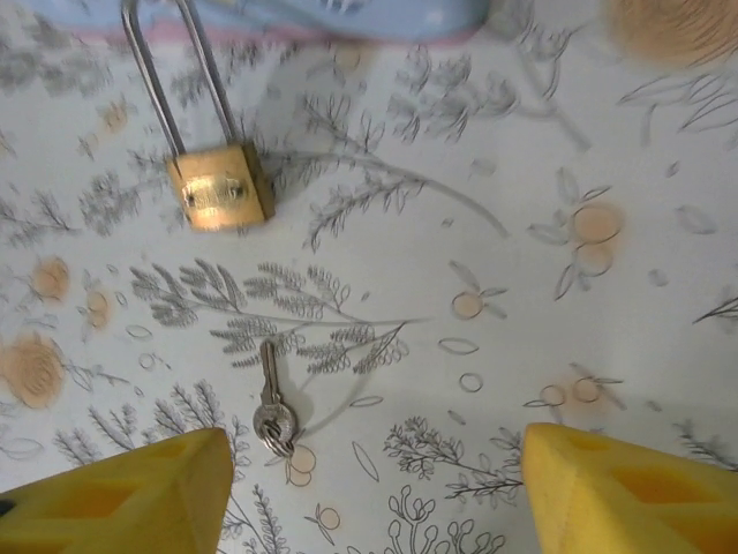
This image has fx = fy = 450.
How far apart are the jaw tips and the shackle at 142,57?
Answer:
0.128 m away.
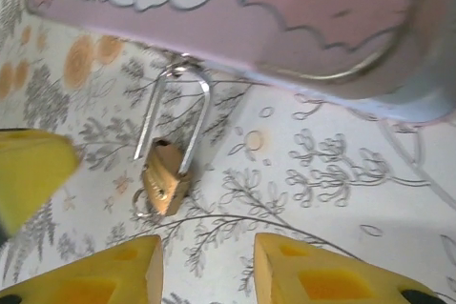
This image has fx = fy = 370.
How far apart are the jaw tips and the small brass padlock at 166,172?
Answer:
0.086 m away.
